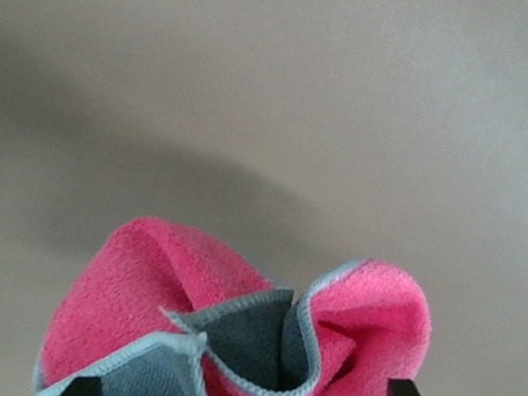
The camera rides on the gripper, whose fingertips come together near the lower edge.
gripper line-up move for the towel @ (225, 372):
left 0.6 cm / up 0.9 cm
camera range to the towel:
15.8 cm
